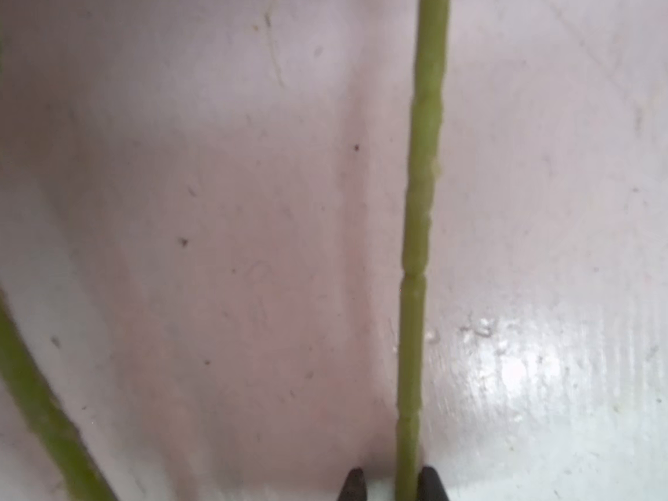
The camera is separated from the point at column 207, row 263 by three inches.
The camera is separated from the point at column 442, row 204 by three inches.
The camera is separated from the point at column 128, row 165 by three inches.
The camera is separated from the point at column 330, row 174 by three inches.
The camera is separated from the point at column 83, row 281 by three inches.
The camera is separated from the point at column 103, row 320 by four inches.
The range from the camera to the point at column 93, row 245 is three inches.
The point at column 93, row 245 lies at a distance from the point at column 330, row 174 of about two inches.
